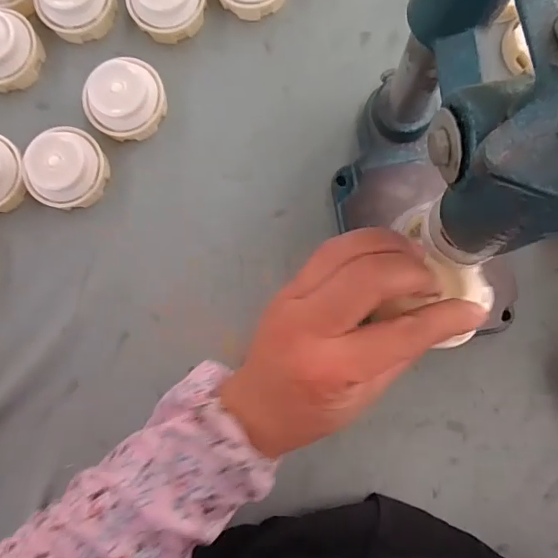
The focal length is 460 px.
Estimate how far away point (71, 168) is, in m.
0.346
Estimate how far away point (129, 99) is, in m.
0.351
